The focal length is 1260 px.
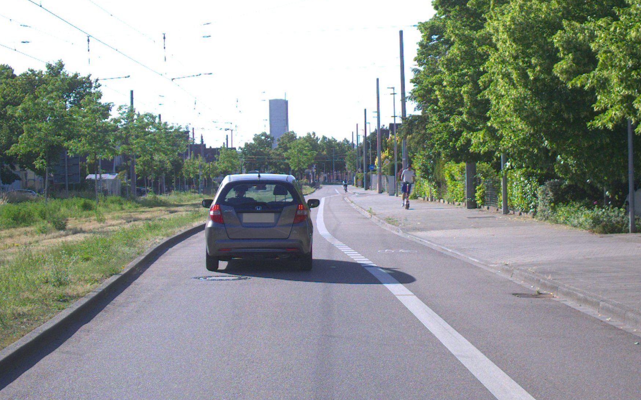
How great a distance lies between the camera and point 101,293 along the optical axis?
47.6ft

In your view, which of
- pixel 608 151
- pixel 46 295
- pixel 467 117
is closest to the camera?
pixel 46 295

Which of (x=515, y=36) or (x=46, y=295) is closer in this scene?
(x=46, y=295)

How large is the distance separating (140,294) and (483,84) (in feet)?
72.1

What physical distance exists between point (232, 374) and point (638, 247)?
15.7 metres

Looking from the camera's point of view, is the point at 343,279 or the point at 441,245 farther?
the point at 441,245

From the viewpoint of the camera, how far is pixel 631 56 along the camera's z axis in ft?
65.0

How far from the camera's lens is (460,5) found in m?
43.9

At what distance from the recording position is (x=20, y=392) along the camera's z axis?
8570mm

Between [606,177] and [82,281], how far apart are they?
17.5 m

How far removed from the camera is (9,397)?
8387 millimetres

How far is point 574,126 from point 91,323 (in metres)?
18.7

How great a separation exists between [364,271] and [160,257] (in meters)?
4.13

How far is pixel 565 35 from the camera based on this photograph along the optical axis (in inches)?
1169

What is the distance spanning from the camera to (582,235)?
28.8m

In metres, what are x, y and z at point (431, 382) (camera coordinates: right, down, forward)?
(0.81, 1.33, 9.27)

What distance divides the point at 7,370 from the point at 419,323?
16.5ft

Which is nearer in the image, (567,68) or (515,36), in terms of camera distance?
(567,68)

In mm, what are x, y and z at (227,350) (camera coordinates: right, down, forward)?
(-798, 1279, 10786)

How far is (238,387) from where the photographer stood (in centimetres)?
891

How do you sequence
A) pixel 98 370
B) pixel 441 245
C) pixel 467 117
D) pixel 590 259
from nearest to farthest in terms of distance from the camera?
1. pixel 98 370
2. pixel 590 259
3. pixel 441 245
4. pixel 467 117

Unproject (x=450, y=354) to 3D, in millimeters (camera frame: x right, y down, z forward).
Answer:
(1107, 1307, 10733)

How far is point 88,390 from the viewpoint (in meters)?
8.75
